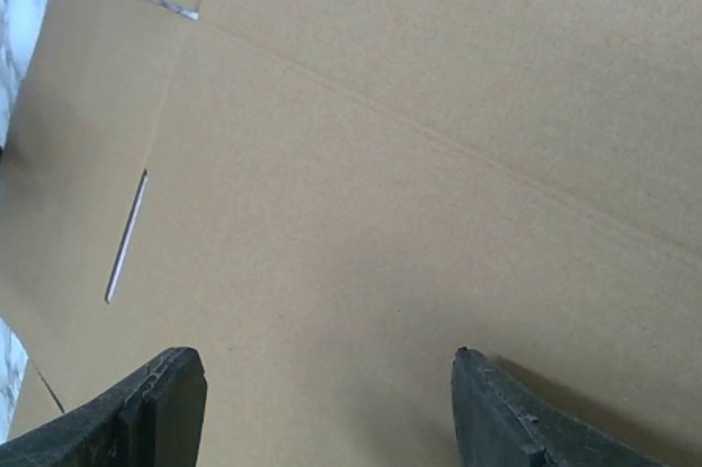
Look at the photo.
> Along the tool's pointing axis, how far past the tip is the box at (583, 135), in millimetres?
31 millimetres.
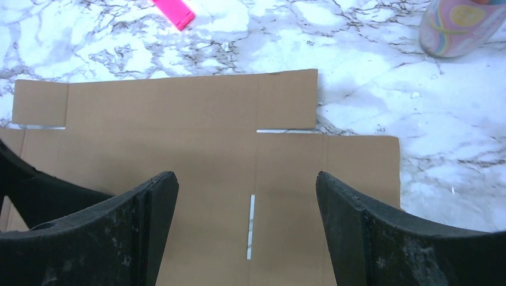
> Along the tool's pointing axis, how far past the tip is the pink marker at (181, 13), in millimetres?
223 millimetres.
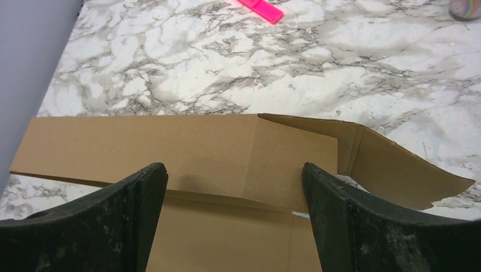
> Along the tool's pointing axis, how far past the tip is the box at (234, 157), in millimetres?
12 millimetres.
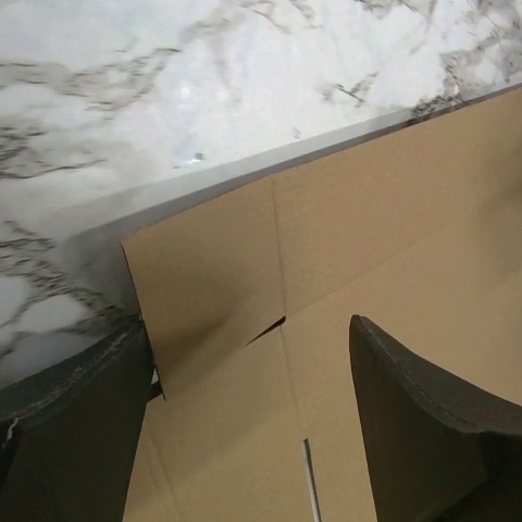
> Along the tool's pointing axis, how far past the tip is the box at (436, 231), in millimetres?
91 millimetres.
